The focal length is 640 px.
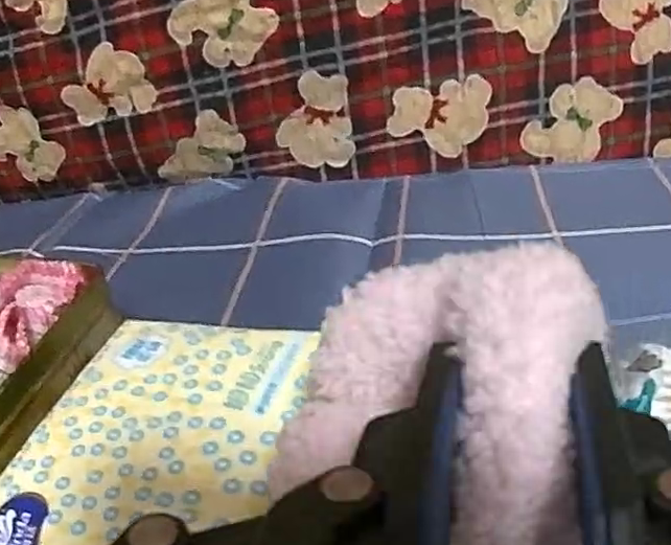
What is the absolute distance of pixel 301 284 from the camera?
34.7 cm

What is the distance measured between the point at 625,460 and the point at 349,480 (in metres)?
0.039

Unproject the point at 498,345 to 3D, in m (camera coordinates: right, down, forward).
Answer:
(0.028, 0.013, 0.109)

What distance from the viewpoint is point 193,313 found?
33.7cm

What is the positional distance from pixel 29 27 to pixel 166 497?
39.5 centimetres

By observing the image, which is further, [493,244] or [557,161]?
[557,161]

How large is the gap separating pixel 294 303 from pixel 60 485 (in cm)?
18.5

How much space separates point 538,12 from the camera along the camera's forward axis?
1.295 ft

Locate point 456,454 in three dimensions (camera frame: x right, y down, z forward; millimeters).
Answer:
(19, 30, 102)

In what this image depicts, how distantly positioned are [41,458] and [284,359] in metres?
0.085

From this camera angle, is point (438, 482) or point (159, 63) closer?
point (438, 482)

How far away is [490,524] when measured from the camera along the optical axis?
3.80 inches

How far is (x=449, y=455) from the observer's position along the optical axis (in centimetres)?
9.9

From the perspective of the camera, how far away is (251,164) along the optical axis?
1.582 feet

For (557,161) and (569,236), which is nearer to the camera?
(569,236)

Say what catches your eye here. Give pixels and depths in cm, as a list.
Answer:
- fluffy pink scrunchie (471,323): 11.4 cm
- yellow tissue pack (115,459): 16.9 cm

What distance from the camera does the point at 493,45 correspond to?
411mm

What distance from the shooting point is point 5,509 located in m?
0.157
